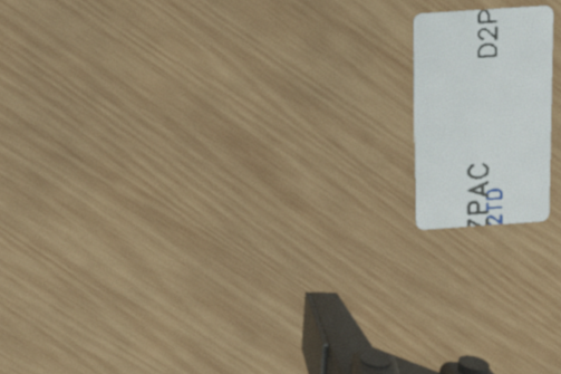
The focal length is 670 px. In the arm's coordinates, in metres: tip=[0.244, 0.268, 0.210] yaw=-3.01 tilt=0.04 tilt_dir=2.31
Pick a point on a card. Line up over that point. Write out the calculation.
Card: at (482, 116)
Going straight down, the gripper lands at: (174, 162)
Gap right in the picture ≈ 0.120 m
Gap up in the picture ≈ 0.023 m
Picture right, in the arm's axes = (cos(yaw), sin(yaw)) = (cos(-3.01), sin(-3.01)) = (-0.991, -0.131)
Picture up, in the arm's axes = (-sin(yaw), cos(yaw)) = (0.131, -0.991)
Move = gap right × picture right + gap up × picture up = 0.120 × (-0.991, -0.131) + 0.023 × (0.131, -0.991) = (-0.116, -0.039) m
Goal = tip + move = (0.244, 0.268) + (-0.116, -0.039) = (0.128, 0.229) m
Distance to move = √((-0.116)² + (-0.039)²) = 0.122 m
Already lined up (within 0.02 m)? 0.122 ≥ 0.02, so no
